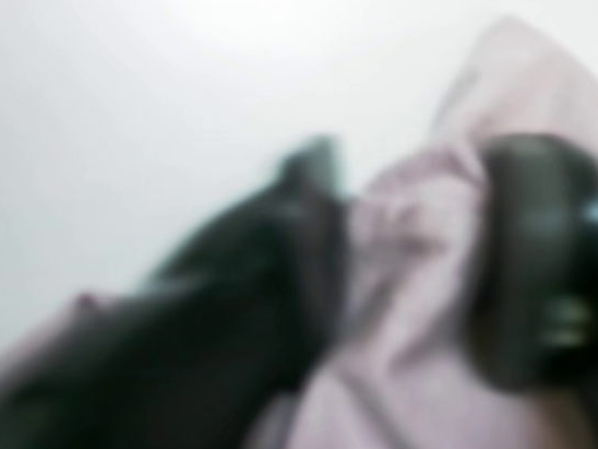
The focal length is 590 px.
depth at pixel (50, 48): 10.5 centimeters
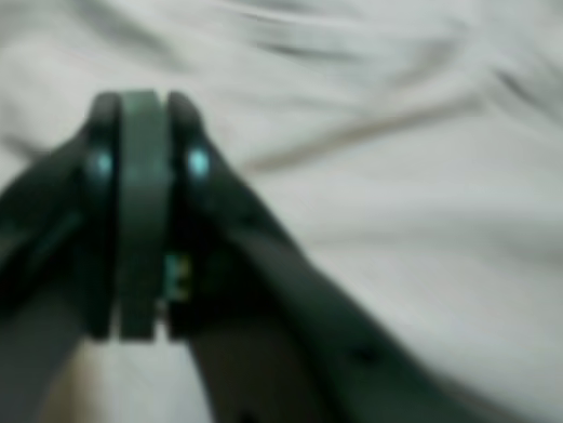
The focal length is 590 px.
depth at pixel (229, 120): 19.2 centimeters
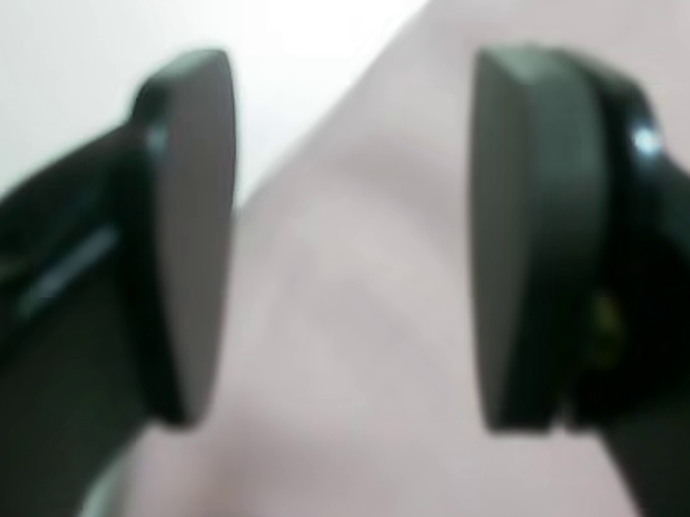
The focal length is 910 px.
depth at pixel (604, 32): 25.2 centimeters
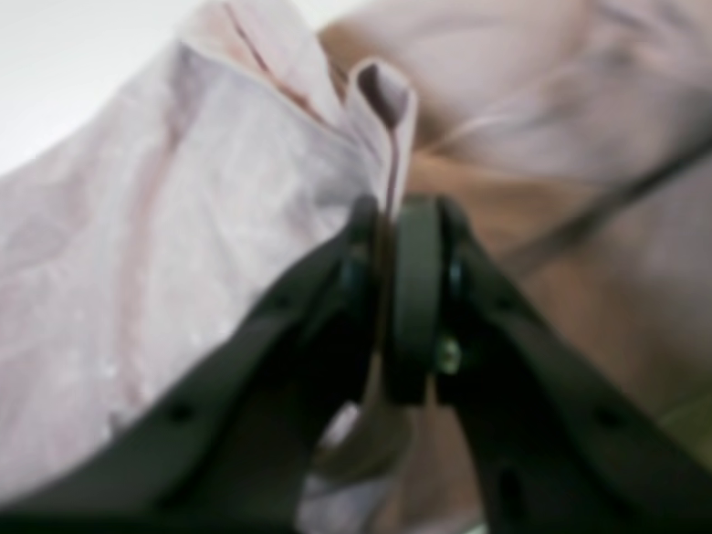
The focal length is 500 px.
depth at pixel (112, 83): 18.1 centimeters
